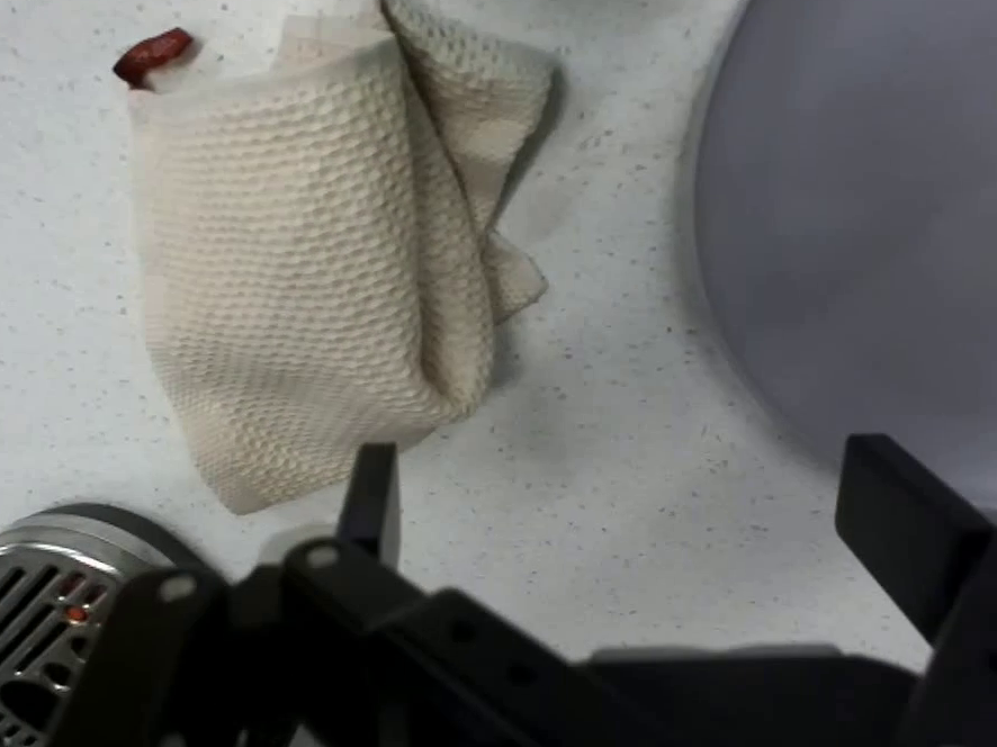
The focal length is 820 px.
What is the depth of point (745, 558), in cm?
37.5
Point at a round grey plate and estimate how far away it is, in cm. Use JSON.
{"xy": [930, 243], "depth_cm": 28.7}
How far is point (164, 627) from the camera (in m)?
0.099
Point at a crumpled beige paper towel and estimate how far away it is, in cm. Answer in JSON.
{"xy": [312, 252], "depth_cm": 25.6}
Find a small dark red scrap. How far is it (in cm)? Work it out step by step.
Pixel: (152, 56)
Edges: (125, 80), (182, 29)
Span in pixels = √((182 - 125)² + (80 - 29)²) = 76 px
Real span ≈ 2.8 cm
Depth = focal length × real span / span in pixels = 820 × 2.8 / 76 = 30.2 cm
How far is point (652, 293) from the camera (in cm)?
31.8
